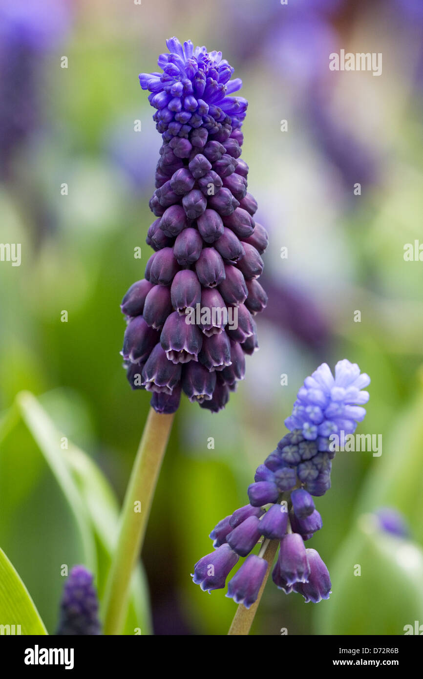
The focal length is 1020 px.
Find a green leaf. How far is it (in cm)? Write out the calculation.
Location: (108, 534)
Opposite edges: (70, 443), (144, 633)
Size in the image = √((144 - 70)² + (633 - 443)²) = 204 px
Real size ≈ 3.8 cm
Depth = focal length · real size / size in the image = 1020 · 3.8 / 204 = 19.0 cm
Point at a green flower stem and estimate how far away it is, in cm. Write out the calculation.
Location: (134, 518)
Opposite edges: (109, 634), (158, 414)
Size in the image = √((158 - 109)² + (634 - 414)²) = 225 px
Real size ≈ 3.3 cm
Depth = focal length · real size / size in the image = 1020 · 3.3 / 225 = 15.0 cm
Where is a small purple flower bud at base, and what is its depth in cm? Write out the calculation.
Location: (78, 605)
Opposite edges: (78, 635), (80, 565)
Size in the image = √((80 - 78)² + (635 - 565)²) = 70 px
Real size ≈ 1.0 cm
Depth = focal length · real size / size in the image = 1020 · 1.0 / 70 = 14.6 cm
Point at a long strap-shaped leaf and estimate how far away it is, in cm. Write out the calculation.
Location: (57, 468)
Opposite edges: (24, 392), (95, 569)
Size in the image = √((95 - 24)² + (569 - 392)²) = 191 px
Real size ≈ 3.3 cm
Depth = focal length · real size / size in the image = 1020 · 3.3 / 191 = 17.6 cm
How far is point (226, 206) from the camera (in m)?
0.135
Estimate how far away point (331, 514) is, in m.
0.217
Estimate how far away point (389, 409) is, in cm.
23.7
